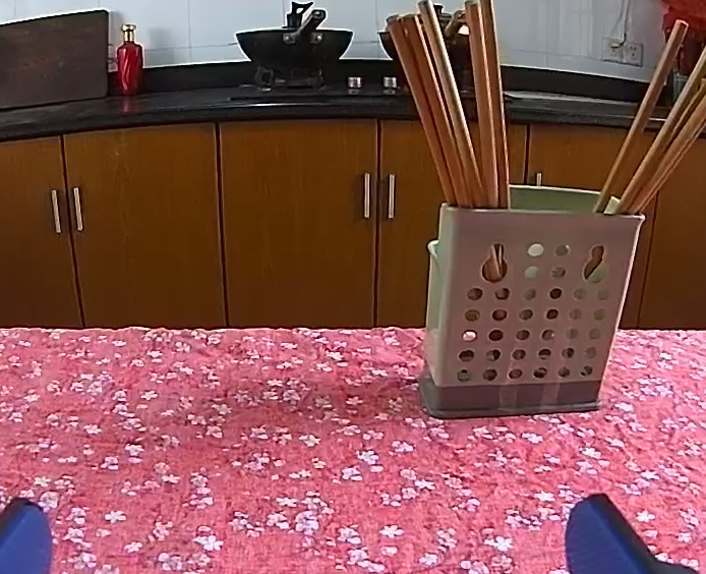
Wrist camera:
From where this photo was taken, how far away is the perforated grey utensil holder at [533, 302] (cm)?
The camera is 38.8 cm from the perforated grey utensil holder at [533, 302].

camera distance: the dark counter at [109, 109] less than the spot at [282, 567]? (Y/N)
N

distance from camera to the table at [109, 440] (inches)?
14.6 in.

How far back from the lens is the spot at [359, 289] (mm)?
1600 mm.

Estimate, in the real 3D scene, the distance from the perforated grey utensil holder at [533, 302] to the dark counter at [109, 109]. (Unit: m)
roughly 1.379 m

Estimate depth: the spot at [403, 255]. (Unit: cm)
About 158.4 cm from the camera.

